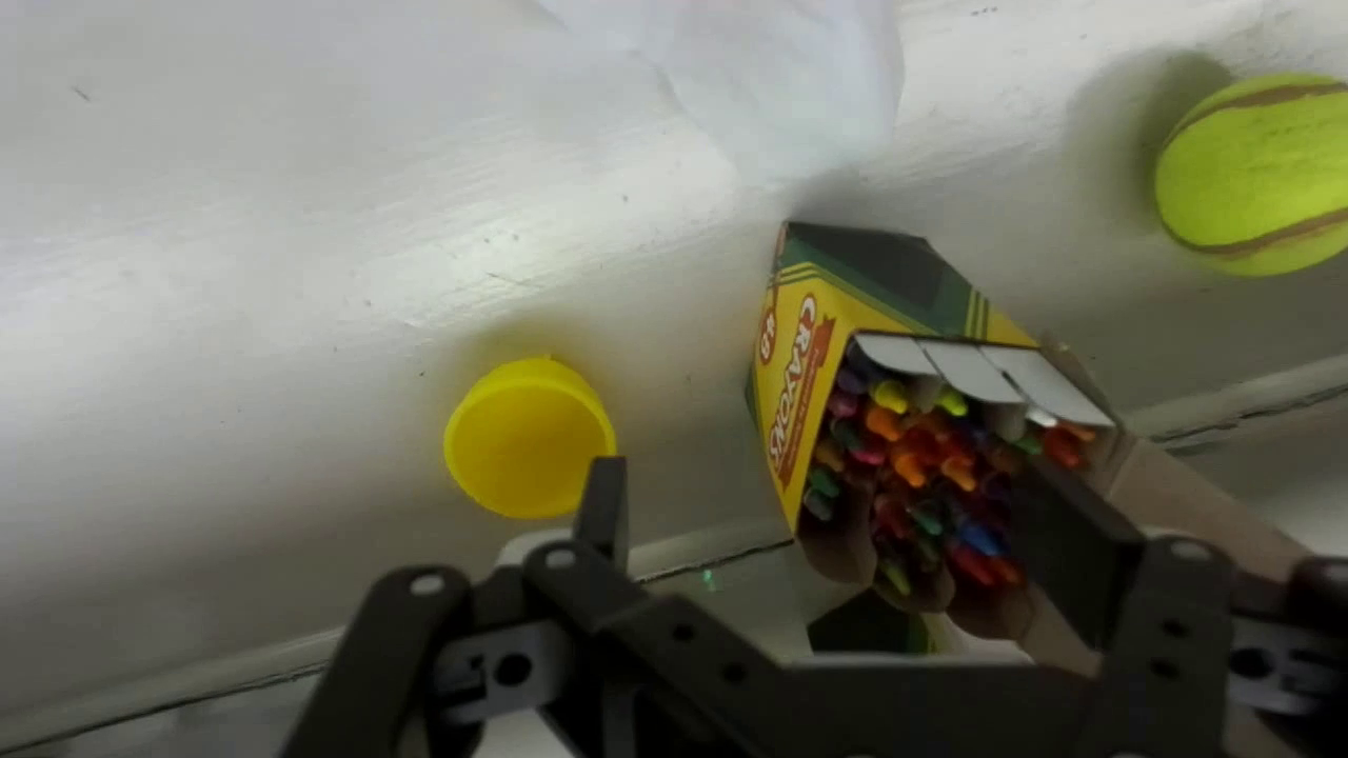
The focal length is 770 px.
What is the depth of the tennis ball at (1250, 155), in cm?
23.7
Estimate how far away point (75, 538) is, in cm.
31.7
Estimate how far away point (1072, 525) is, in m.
0.135
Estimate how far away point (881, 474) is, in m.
0.224
